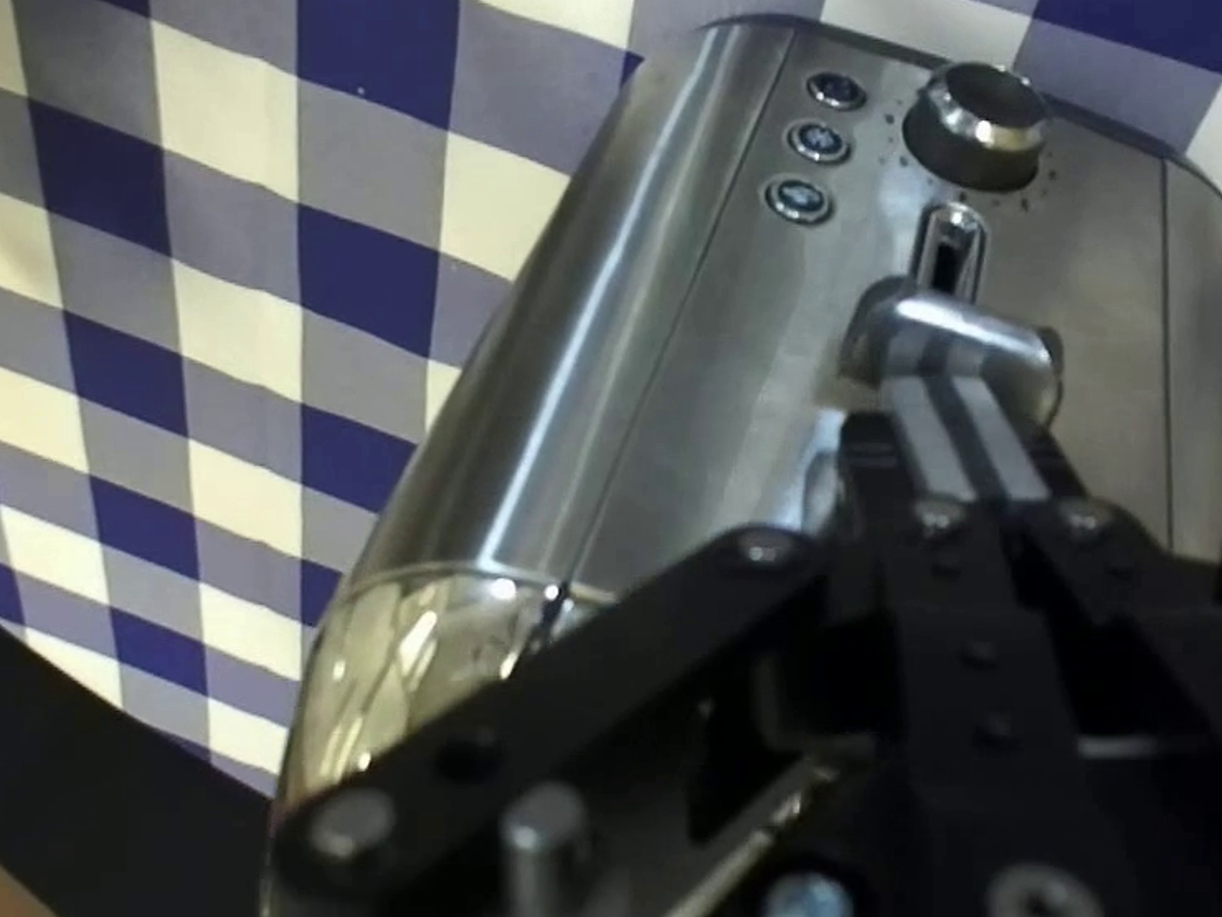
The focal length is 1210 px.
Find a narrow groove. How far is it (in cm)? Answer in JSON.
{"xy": [950, 251], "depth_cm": 21.6}
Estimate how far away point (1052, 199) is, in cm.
23.5
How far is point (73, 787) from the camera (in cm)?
81.3
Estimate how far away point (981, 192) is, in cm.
23.2
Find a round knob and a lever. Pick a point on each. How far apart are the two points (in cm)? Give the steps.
Round knob: pixel (976, 124), depth: about 22.7 cm
Lever: pixel (973, 318), depth: about 18.5 cm
Difference in the image plane: about 3.8 cm
Depth difference = 22.7 - 18.5 = 4.2 cm
Distance = sqrt(difference in the image plane^2 + depth difference^2) = sqrt(3.8^2 + 4.2^2) = 5.7 cm
